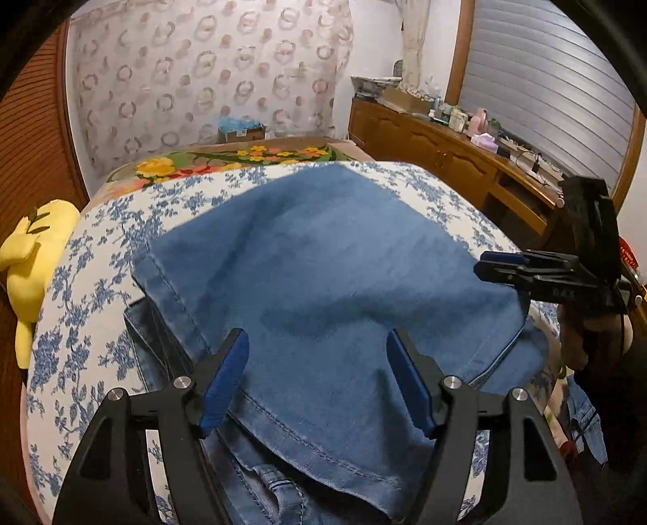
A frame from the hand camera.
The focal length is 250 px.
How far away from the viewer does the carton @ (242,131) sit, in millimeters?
About 1584 millimeters.
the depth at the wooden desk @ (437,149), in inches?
Depth: 52.2 inches.
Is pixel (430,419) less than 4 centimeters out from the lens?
no
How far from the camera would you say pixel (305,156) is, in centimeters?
Roughly 119.7 centimeters.
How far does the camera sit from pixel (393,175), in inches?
16.7 inches from the camera.
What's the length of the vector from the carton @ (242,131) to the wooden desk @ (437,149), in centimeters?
It's about 136.9 centimeters.
